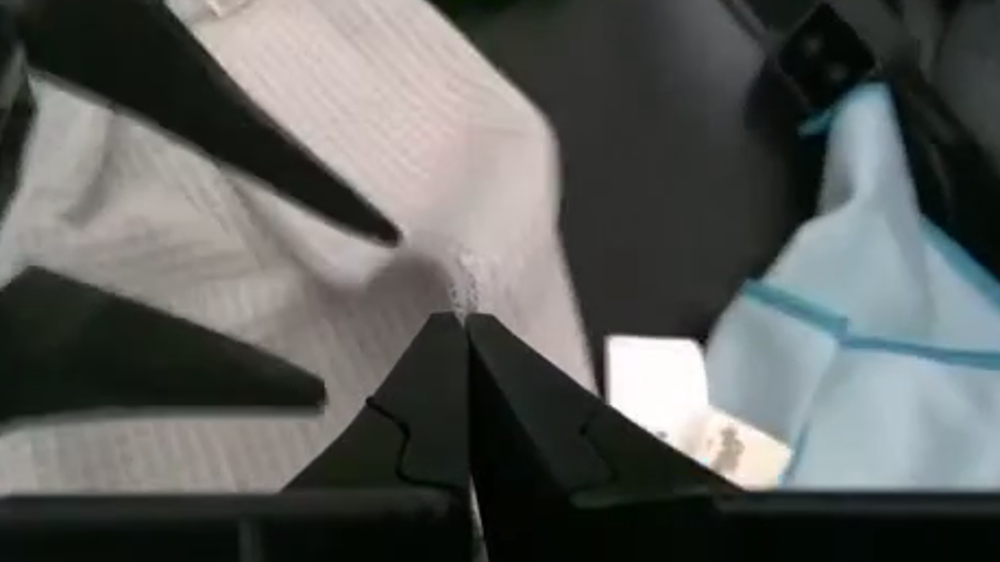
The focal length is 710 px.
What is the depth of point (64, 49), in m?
0.11
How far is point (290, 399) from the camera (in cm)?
14.1
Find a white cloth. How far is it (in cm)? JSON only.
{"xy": [129, 218], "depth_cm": 26.3}
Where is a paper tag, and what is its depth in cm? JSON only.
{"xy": [735, 449], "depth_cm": 24.4}
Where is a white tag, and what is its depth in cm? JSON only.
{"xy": [659, 382], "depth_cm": 26.6}
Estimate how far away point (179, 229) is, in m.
0.27
